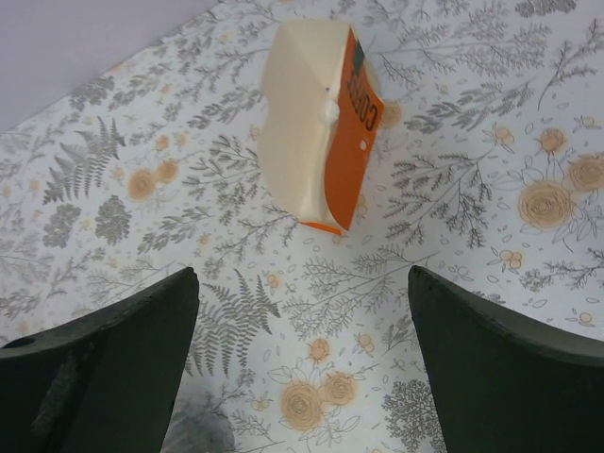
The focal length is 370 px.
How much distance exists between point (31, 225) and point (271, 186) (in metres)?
0.40

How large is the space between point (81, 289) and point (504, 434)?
0.50 m

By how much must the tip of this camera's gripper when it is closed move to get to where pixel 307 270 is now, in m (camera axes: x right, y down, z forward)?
(0.003, 0.020, 0.217)

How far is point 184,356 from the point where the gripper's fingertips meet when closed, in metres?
0.05

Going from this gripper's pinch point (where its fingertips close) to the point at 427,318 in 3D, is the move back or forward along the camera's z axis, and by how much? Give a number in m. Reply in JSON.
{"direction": "back", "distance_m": 0.023}

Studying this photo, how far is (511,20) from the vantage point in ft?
1.09

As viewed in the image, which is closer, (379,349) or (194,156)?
(379,349)

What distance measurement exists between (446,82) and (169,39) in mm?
348

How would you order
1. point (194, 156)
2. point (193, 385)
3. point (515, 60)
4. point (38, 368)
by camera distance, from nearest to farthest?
point (38, 368)
point (515, 60)
point (193, 385)
point (194, 156)

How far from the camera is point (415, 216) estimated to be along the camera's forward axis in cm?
33.8

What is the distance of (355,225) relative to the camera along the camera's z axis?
1.167ft

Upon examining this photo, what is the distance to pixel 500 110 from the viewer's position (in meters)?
0.33

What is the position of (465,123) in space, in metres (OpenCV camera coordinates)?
(0.145, -0.098, 0.334)

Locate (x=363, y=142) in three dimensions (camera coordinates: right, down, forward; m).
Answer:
(0.054, -0.082, 0.346)

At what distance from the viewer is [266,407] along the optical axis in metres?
0.36

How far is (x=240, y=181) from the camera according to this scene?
1.330ft

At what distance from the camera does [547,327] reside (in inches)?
3.37

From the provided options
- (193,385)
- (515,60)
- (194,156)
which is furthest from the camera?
(194,156)

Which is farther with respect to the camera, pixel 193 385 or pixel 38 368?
pixel 193 385

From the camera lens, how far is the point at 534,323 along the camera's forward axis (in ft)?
0.29

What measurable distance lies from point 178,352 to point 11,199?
56.4cm

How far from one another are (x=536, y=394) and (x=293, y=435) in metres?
0.33

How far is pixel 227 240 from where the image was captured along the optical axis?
0.40m

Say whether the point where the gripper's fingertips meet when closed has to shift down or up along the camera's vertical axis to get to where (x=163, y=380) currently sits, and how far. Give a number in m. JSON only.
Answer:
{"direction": "down", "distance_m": 0.027}

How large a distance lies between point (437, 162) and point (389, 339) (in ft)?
0.55

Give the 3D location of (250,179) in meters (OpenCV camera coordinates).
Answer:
(-0.060, -0.055, 0.401)
